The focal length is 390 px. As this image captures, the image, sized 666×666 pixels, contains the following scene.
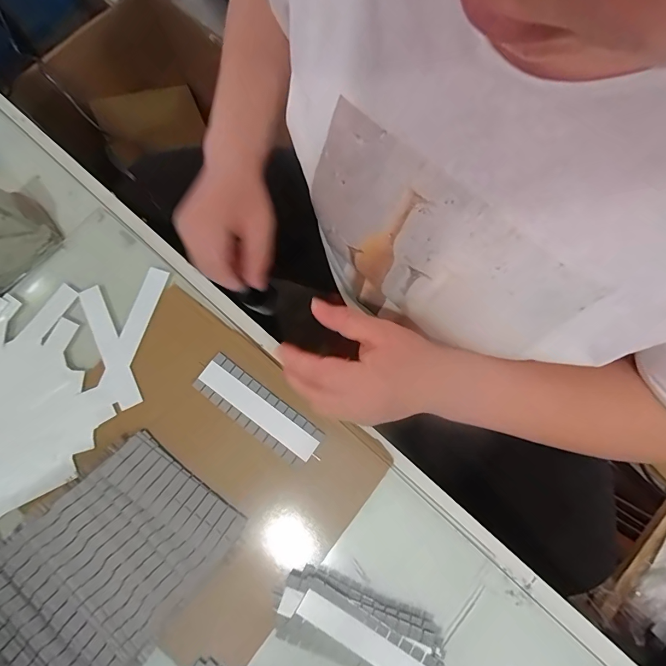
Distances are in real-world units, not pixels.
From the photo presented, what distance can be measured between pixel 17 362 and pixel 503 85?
45.0 centimetres

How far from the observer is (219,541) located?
12.80 inches

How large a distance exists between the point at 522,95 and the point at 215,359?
0.303m

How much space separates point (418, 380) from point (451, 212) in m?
0.122

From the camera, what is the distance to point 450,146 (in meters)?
0.230

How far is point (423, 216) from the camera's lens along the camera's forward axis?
269 millimetres

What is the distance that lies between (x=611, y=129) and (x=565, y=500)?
18.34 inches

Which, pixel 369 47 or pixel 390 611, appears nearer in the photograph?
pixel 369 47

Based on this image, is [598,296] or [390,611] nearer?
[598,296]

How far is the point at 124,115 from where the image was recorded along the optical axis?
881 mm

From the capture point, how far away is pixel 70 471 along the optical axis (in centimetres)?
35.0

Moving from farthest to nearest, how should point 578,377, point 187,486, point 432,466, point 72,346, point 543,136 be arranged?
point 432,466, point 72,346, point 187,486, point 578,377, point 543,136

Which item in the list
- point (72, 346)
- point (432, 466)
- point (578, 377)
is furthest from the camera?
point (432, 466)

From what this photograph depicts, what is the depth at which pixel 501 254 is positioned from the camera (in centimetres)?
24.5

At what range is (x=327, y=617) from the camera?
12.47 inches

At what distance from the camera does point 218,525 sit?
33.0cm

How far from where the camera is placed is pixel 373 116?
0.251 meters

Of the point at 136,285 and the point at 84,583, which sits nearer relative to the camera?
the point at 84,583

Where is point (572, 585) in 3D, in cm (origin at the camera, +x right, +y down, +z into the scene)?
(26.9, 28.4, 43.6)

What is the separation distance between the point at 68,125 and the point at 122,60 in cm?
18.4

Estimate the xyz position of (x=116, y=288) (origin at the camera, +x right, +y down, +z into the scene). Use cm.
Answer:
(-21.8, -4.4, 39.0)

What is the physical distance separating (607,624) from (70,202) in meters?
0.870

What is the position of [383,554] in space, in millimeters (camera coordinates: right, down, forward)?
(44, 193, 338)
